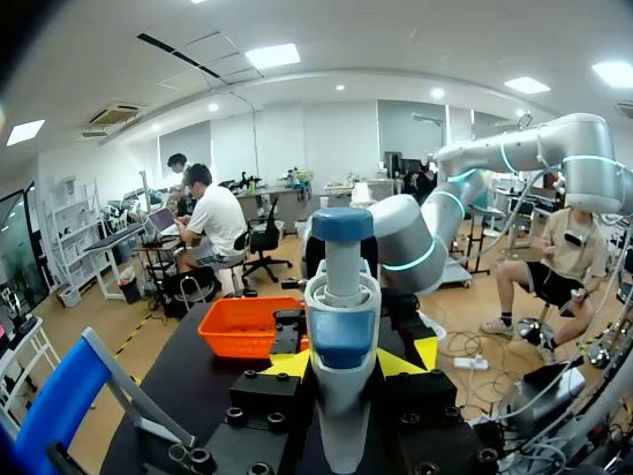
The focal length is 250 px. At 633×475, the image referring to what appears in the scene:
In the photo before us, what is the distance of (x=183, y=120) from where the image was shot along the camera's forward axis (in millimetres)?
4308

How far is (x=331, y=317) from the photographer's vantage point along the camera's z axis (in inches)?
2.96

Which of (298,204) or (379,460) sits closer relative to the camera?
(379,460)

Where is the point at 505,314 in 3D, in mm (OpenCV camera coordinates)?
(1358, 532, 1315)

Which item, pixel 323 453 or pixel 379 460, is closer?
pixel 379 460

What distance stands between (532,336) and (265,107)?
5.633 metres

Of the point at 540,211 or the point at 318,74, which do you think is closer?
the point at 540,211

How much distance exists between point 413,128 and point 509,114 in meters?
2.554

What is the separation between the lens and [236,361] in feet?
1.705

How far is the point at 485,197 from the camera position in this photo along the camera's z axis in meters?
2.000

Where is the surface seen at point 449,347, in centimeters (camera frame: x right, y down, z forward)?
(88.2, 73.2, 134.6)

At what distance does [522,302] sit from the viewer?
5.446 ft

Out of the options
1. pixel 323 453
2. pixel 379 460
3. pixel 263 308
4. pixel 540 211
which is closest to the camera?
pixel 379 460

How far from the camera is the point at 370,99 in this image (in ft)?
15.164

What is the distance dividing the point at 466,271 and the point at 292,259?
2043mm

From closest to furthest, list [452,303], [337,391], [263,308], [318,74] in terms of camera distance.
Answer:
[337,391], [263,308], [452,303], [318,74]

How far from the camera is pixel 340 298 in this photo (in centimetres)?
7.8

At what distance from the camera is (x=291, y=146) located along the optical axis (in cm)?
491.6

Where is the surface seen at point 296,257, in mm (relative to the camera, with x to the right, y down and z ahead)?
(-254, 259, 3154)

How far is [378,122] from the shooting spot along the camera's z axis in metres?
4.833

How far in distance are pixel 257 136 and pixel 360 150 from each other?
2.268 meters

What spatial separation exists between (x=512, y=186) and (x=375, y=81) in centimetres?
332.9

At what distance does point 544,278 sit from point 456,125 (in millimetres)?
5046
